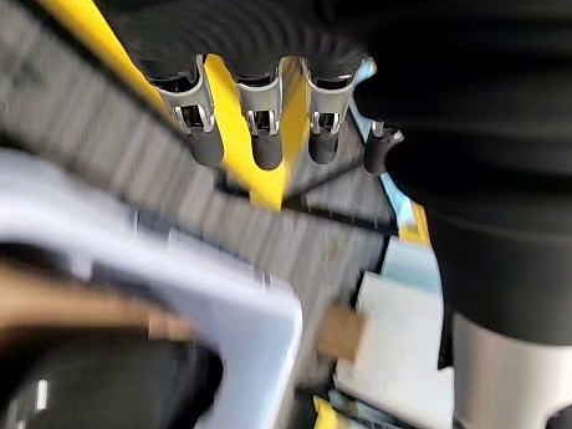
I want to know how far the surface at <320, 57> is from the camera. 3.7 inches.
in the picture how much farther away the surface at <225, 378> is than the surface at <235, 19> My estimate is 15.5 inches.
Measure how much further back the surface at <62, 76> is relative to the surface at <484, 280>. 20.6 inches behind.
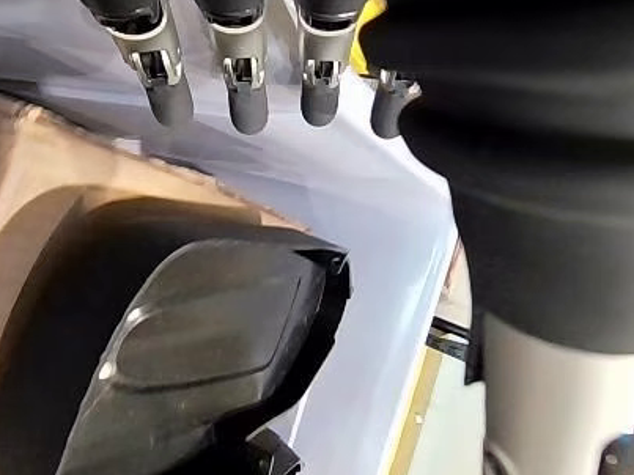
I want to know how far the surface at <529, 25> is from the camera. 2.0 inches.
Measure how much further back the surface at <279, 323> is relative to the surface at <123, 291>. 7.1 inches behind.
